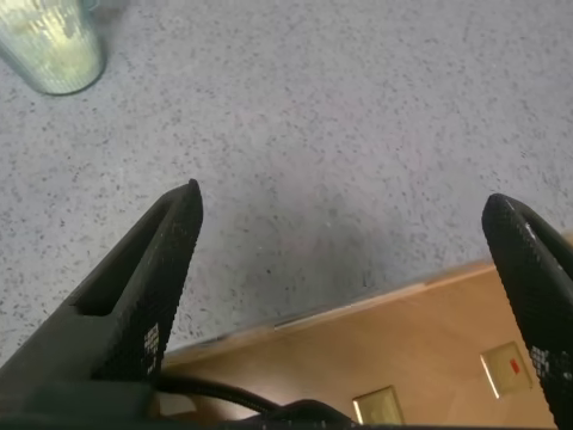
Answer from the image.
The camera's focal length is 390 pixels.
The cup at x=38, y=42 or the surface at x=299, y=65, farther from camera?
surface at x=299, y=65
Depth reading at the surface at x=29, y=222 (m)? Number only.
0.31
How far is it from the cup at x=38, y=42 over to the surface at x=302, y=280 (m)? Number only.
0.26
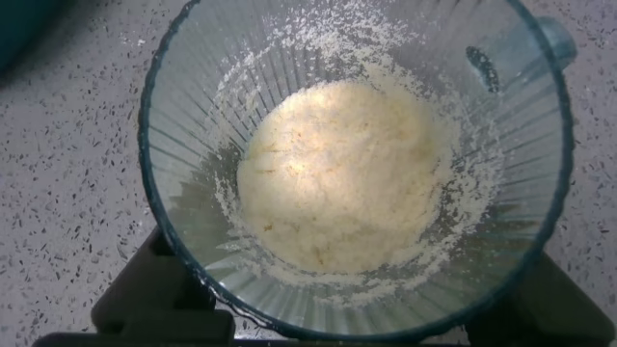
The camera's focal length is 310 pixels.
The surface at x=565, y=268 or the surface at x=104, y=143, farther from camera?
surface at x=104, y=143
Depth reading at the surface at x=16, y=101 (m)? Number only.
0.19
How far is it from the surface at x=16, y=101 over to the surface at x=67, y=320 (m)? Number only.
0.13
